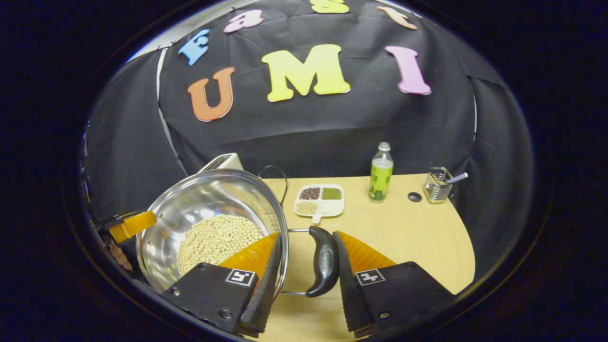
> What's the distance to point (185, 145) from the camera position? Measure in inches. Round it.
26 in
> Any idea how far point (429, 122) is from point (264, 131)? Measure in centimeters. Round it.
80 cm
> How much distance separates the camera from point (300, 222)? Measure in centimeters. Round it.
44 cm
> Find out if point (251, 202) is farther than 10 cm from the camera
yep
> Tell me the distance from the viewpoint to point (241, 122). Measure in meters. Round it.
0.65 m
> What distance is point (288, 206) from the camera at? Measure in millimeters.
507 mm
